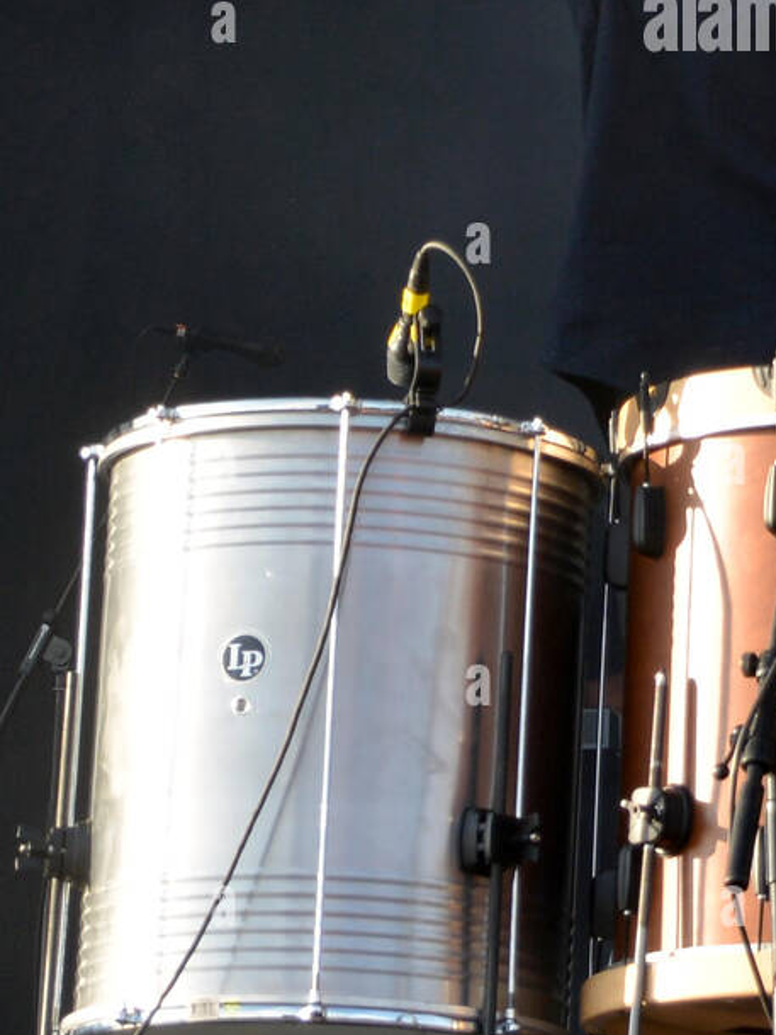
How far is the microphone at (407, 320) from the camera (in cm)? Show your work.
Edges: (425, 247), (394, 388)
True size parallel to the image plane ≈ 14.8 cm
Size in pixels = √((425 - 394)² + (388 - 247)²) = 144 px
Focal length ≈ 6060 px
Distance = focal length · true size / size in pixels = 6060 · 14.8 / 144 = 622.8 cm
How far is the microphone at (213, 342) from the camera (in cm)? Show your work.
Edges: (146, 338), (279, 353)
True size parallel to the image plane ≈ 18.2 cm
Size in pixels = √((279 - 146)² + (353 - 338)²) = 134 px
Distance = focal length · true size / size in pixels = 6060 · 18.2 / 134 = 823.1 cm
